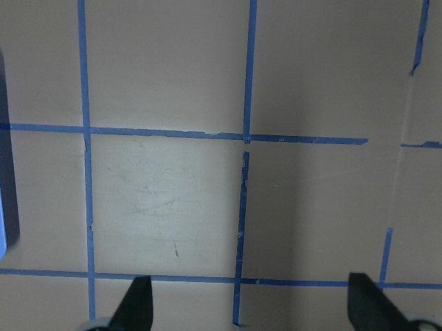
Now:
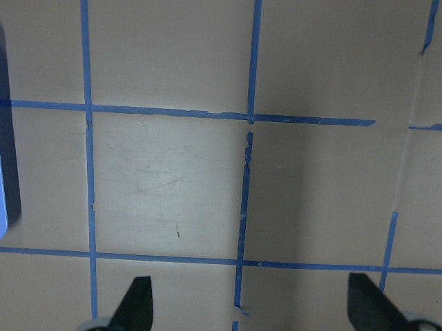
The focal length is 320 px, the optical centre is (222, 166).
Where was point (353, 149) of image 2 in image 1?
[348, 167]
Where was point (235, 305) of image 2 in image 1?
[233, 323]
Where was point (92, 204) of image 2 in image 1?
[90, 225]
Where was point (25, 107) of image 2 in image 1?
[24, 130]
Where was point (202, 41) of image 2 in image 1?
[198, 64]
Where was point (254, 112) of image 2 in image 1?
[250, 132]
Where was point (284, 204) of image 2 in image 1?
[281, 222]
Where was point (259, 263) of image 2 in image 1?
[257, 280]
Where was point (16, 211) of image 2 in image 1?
[14, 233]
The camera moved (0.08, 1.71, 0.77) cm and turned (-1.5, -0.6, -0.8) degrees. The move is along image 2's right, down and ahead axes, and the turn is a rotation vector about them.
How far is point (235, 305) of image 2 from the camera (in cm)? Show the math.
Match in image 1: (233, 323)
Lens distortion: small
Corrected for the turn = (233, 323) rotated by (1.5, 0.6, 0.8) degrees = (234, 313)
Disparity in y = 313 - 305 = 8 px, too small to triangulate
Depth ≈ 54.5 cm
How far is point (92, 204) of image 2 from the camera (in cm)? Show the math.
Match in image 1: (90, 225)
Lens distortion: small
Corrected for the turn = (90, 225) rotated by (1.5, 0.6, 0.8) degrees = (94, 214)
Disparity in y = 214 - 204 = 10 px
Pixels from centre = 214 - 166 = 48 px
Depth = (focal length · move down - pixels from centre · move ahead) / disparity = (320 · 1.71 - 48 · 0.77) / 10 = (547.2 - 36.96) / 10 = 510.24 / 10 = 51.0 cm
